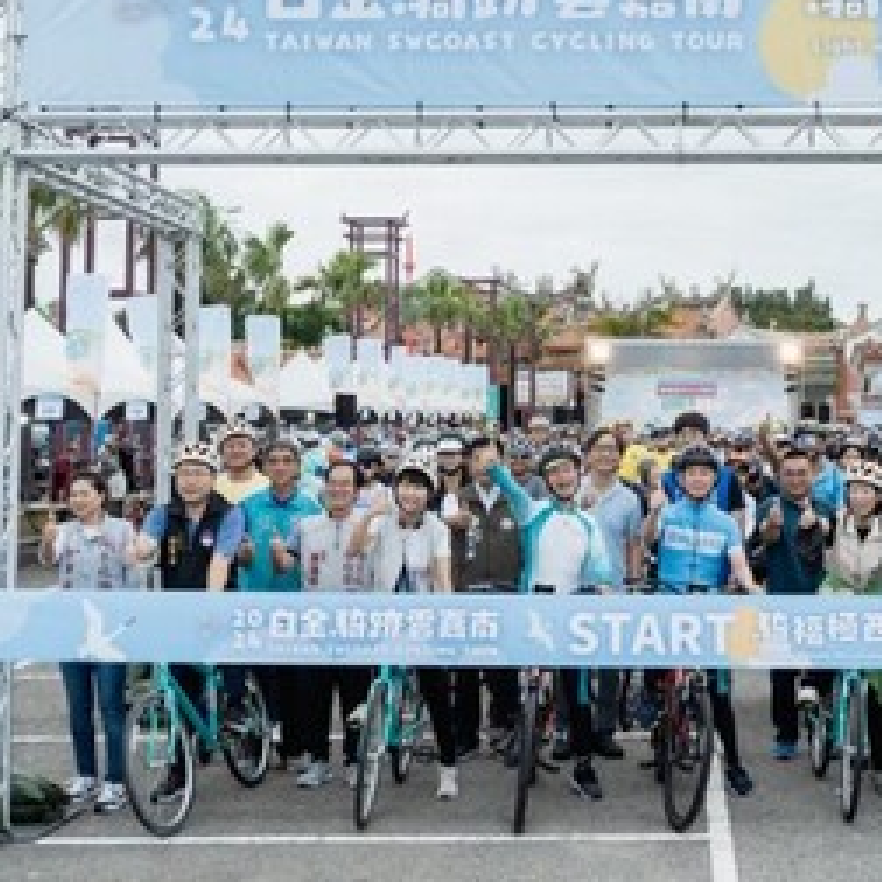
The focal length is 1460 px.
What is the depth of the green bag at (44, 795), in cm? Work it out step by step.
Edge pixels: (10, 799), (70, 799)
Actual size ≈ 31.3 cm
Size in pixels = 70 − 10 = 60 px
Depth = focal length × actual size / size in pixels = 1460 × 31.3 / 60 = 761.6 cm
